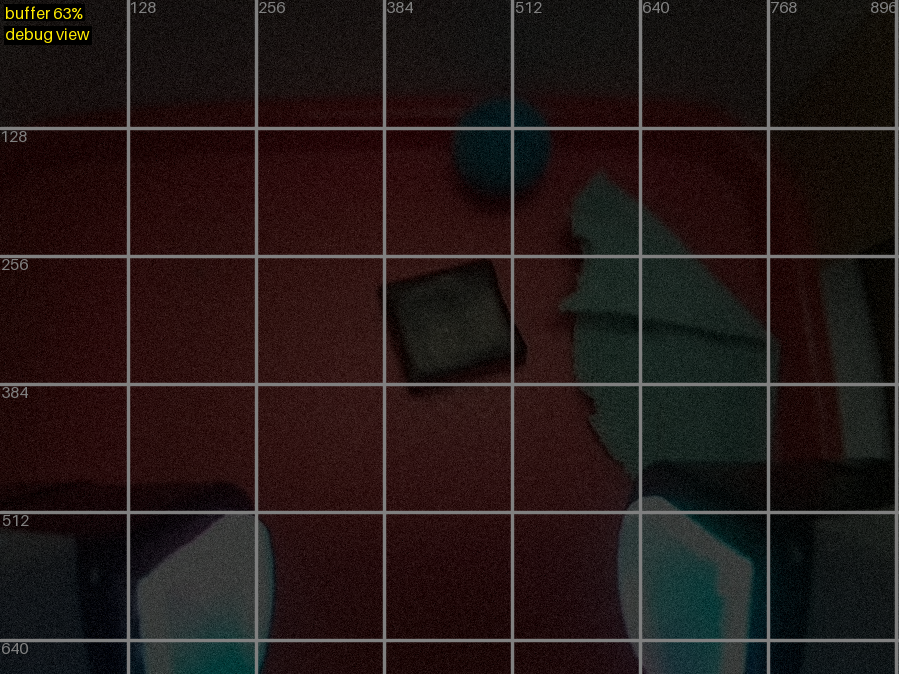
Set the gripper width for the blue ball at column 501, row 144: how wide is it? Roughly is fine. approximately 42 millimeters
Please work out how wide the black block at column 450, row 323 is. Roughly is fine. approximately 45 millimeters
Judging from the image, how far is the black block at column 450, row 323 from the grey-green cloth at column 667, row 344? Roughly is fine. approximately 93 millimeters
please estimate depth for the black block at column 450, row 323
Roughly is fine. approximately 183 millimeters
